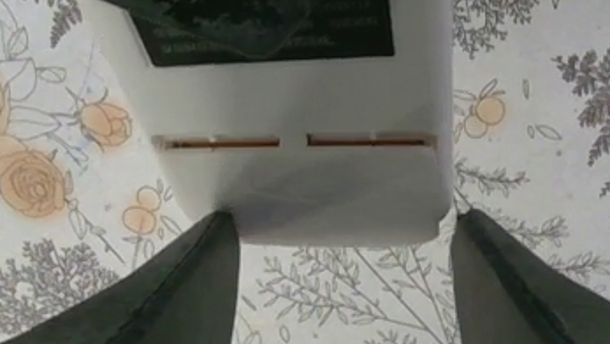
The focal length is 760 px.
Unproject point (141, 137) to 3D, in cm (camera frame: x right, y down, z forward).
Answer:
(-5.9, -1.3, 27.8)

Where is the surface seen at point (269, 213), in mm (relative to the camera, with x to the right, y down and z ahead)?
(-6, 8, 147)

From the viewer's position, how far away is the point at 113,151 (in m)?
0.282

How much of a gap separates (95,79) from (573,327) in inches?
8.63

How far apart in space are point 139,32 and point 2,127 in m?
0.194

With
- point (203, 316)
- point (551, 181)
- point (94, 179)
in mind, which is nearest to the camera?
point (203, 316)

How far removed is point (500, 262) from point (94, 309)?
5.6 cm

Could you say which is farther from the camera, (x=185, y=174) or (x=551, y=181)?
(x=551, y=181)

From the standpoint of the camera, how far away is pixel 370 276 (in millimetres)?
288

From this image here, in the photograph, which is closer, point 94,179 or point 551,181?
point 551,181

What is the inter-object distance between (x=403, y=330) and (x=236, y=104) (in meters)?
0.194

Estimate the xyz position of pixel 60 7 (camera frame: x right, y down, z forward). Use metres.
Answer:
(-0.084, -0.057, 0.264)

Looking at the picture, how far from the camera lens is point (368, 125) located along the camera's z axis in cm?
12.2

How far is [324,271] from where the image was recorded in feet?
0.949

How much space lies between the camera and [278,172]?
0.135 meters

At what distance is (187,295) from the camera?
0.346ft

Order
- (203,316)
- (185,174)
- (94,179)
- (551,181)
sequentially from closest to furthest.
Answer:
(203,316) → (185,174) → (551,181) → (94,179)

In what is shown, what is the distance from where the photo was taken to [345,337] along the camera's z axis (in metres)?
0.299

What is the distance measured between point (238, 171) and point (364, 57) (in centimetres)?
3.7

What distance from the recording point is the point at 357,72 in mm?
112

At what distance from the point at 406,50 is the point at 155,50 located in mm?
37

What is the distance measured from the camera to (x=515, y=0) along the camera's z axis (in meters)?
0.244

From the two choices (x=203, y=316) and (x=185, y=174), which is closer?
(x=203, y=316)
